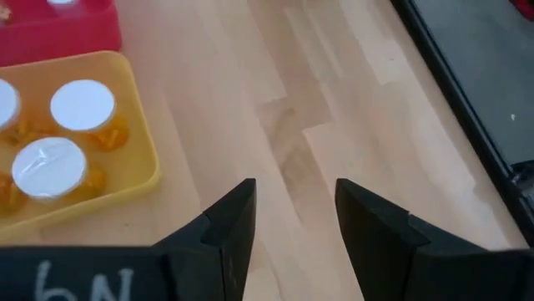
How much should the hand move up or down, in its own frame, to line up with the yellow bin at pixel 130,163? down: 5.2 cm
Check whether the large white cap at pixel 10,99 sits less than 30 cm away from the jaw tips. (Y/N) Y
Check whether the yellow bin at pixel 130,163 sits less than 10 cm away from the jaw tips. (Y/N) N
